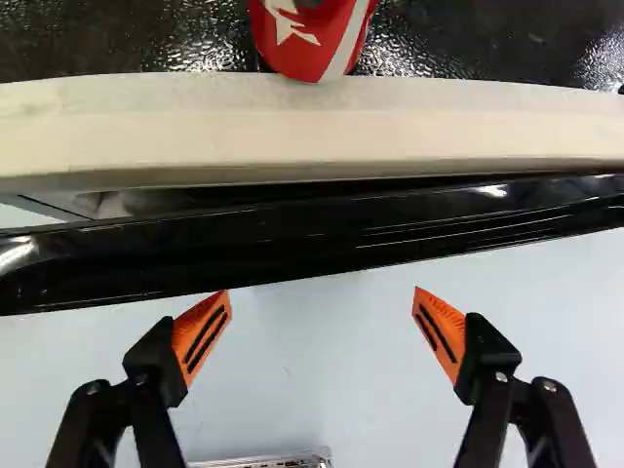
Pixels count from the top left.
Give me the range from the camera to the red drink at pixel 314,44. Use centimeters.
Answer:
About 11.9 cm from the camera.
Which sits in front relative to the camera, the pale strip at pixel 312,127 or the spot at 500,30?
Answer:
the pale strip at pixel 312,127
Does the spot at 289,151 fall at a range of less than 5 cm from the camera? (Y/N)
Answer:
N.
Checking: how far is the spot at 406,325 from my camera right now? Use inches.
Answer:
The spot at 406,325 sits about 36.2 in away.
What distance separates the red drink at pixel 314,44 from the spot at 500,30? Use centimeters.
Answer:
I'd say 13.8 cm.
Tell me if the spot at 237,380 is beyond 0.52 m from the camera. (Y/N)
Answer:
Y.
